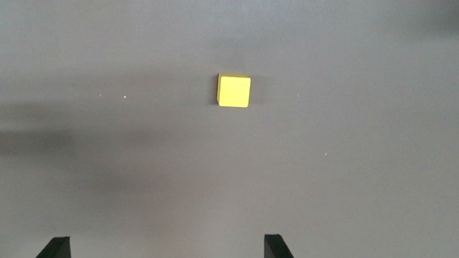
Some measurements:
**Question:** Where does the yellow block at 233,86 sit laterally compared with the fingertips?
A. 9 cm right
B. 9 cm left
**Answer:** A

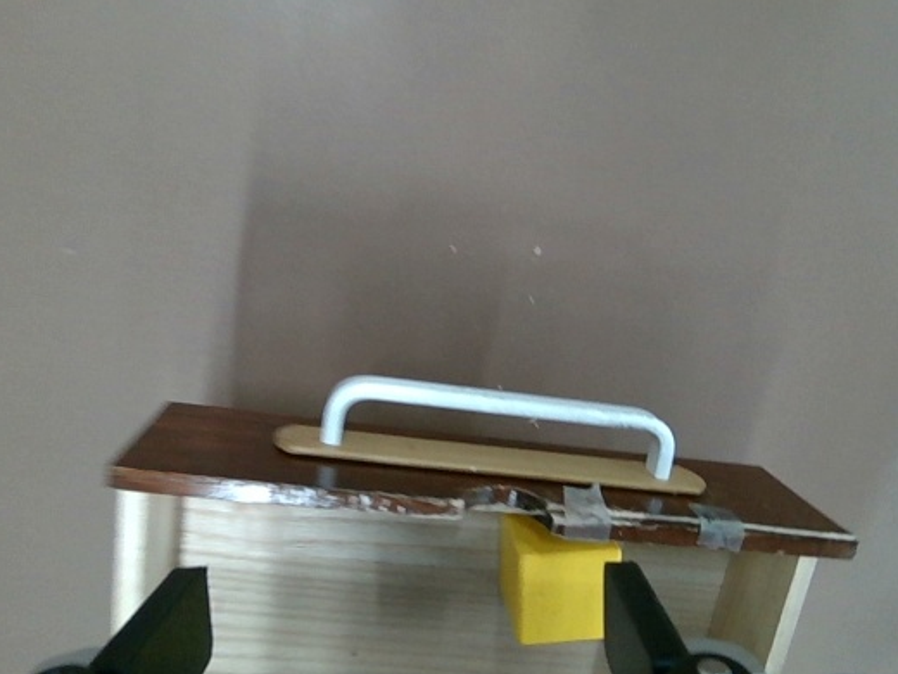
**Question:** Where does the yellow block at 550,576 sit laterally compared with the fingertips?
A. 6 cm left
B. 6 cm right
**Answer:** B

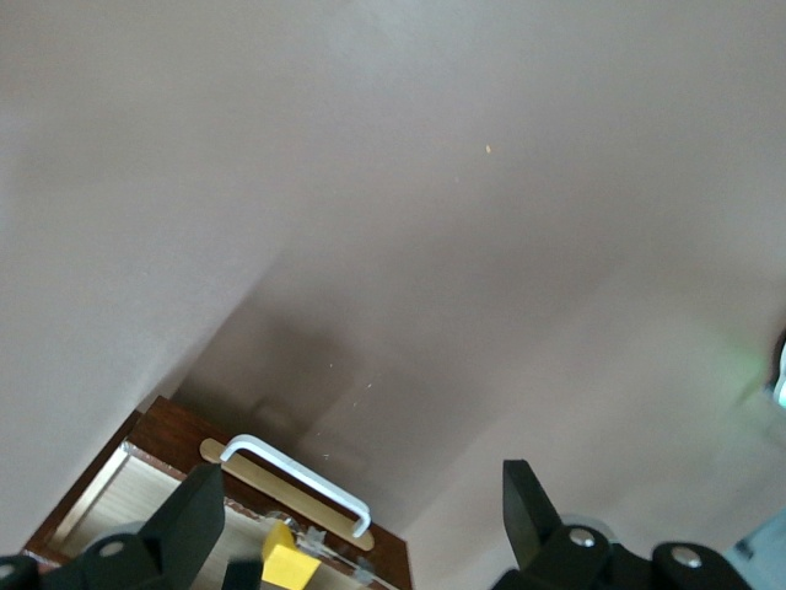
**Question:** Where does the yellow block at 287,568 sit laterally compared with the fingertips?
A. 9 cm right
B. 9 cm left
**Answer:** B

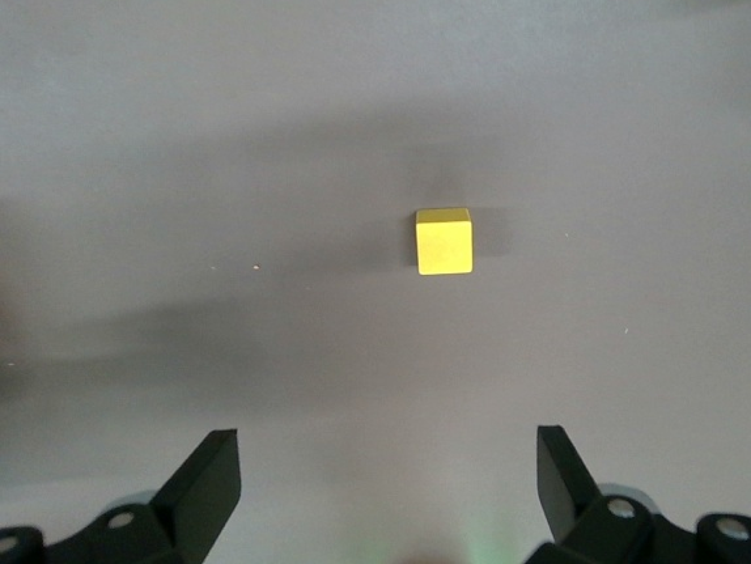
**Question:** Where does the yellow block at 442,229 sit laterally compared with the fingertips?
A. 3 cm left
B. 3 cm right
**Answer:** B

